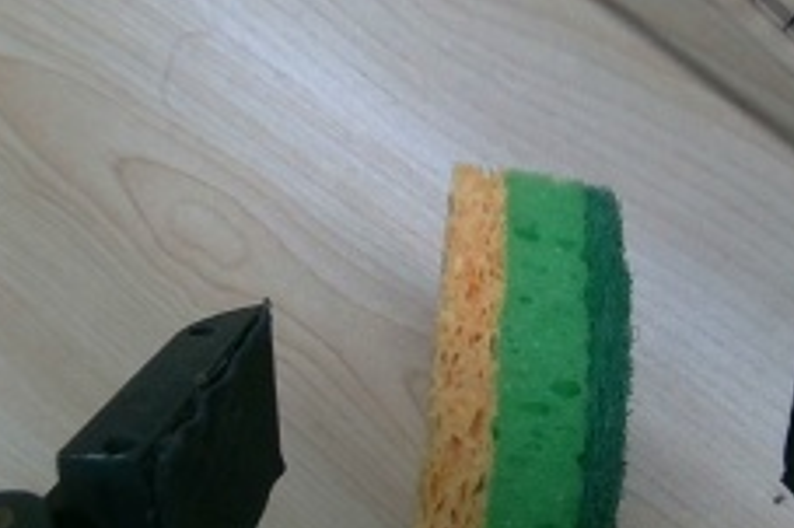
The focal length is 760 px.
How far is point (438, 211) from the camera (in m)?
0.203
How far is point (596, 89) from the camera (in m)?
0.205
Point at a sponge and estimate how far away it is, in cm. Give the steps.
Position in the image: (522, 473)
Opposite edges: (433, 442), (620, 464)
Span in pixels = √((620 − 433)² + (464 − 442)²) = 188 px
Physical span ≈ 2.4 cm
Distance = focal length × physical span ÷ span in pixels = 760 × 2.4 ÷ 188 = 9.7 cm
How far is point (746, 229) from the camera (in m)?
0.201
